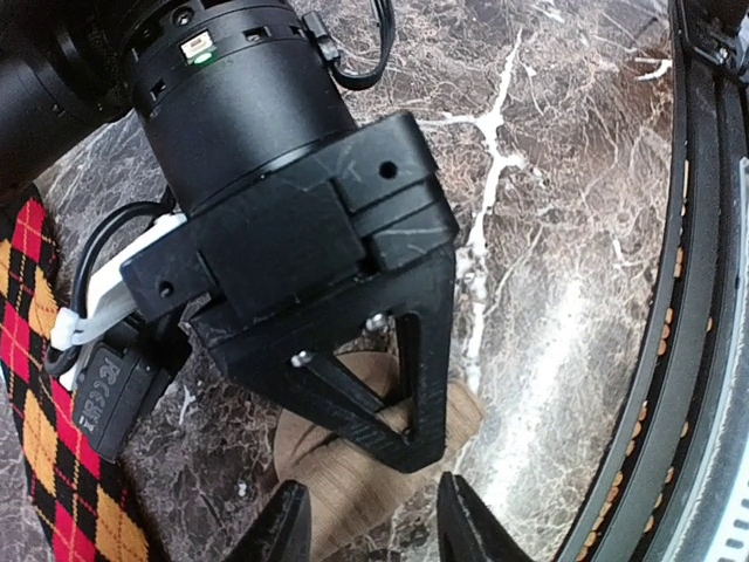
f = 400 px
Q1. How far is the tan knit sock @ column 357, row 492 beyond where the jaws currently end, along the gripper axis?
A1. 0.020 metres in the pointing direction.

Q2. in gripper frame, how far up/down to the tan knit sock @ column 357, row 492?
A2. The gripper should go 0.027 metres down.

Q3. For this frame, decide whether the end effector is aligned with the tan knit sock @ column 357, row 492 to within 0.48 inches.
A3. nope

